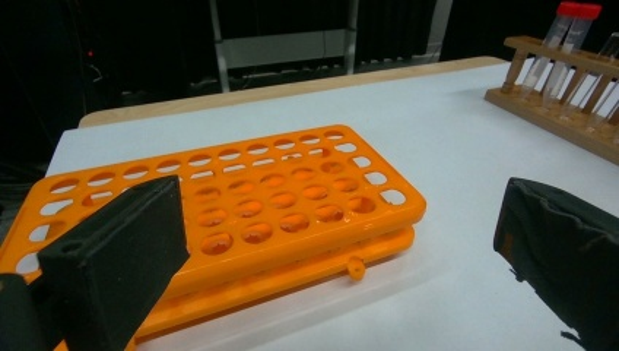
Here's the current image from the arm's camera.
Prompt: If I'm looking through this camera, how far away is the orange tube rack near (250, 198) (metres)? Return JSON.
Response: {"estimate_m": 0.208}

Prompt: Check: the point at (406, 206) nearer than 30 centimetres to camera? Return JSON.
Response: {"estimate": true}

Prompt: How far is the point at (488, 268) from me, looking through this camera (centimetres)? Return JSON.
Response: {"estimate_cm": 22.2}

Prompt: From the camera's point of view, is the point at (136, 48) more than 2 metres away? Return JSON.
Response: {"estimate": false}

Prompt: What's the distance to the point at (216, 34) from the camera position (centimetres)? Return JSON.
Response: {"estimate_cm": 155.2}

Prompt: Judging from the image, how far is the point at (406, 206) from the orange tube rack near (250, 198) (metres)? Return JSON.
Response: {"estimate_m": 0.101}

